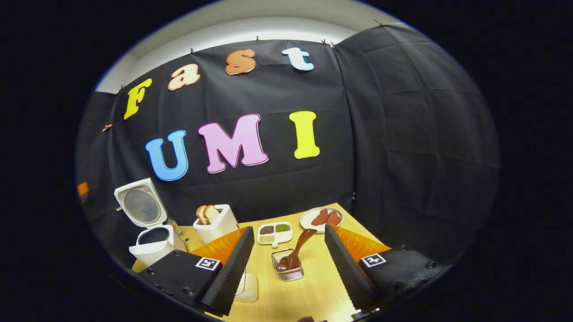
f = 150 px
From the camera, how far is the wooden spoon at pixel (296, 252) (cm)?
31.6cm
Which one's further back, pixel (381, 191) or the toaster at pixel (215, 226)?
pixel (381, 191)
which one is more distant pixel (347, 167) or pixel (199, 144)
pixel (347, 167)
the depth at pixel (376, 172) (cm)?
77.3cm
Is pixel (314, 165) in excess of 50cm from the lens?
yes
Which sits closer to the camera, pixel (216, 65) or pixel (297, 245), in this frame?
pixel (297, 245)
